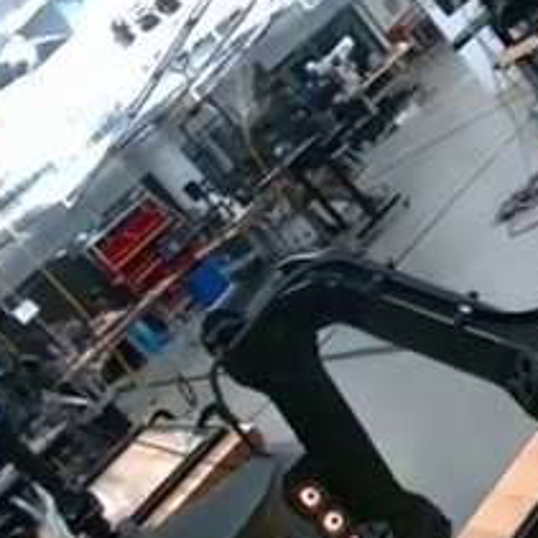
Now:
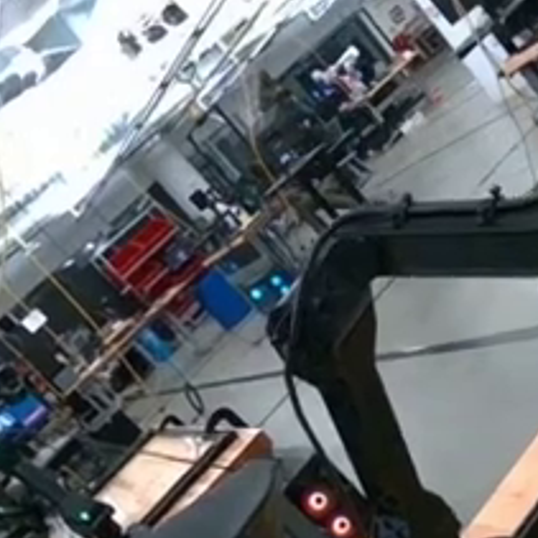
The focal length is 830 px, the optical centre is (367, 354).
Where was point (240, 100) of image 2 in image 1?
[233, 91]
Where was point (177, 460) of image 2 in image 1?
[168, 452]
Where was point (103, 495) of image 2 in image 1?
[93, 490]
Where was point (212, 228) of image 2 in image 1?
[205, 219]
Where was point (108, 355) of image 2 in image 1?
[100, 346]
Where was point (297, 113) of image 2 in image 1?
[291, 104]
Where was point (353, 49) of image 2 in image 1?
[347, 40]
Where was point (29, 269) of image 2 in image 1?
[20, 259]
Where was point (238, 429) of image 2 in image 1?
[229, 425]
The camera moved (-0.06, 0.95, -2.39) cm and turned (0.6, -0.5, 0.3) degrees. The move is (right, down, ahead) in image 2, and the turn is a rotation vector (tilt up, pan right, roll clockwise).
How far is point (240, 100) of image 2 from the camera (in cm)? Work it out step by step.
Match in image 1: (233, 91)
Lens distortion: small
With the camera's turn undone = (233, 91) rotated by (-0.6, 0.5, -0.3) degrees = (239, 102)
Parallax in y = 102 - 100 = 2 px, too small to triangulate
Depth ≈ 540.0 cm
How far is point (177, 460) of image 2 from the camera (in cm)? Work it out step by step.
Match in image 1: (168, 452)
Lens distortion: small
With the camera's turn undone = (168, 452) rotated by (-0.6, 0.5, -0.3) degrees = (176, 462)
Parallax in y = 462 - 460 = 2 px, too small to triangulate
Depth ≈ 226.5 cm
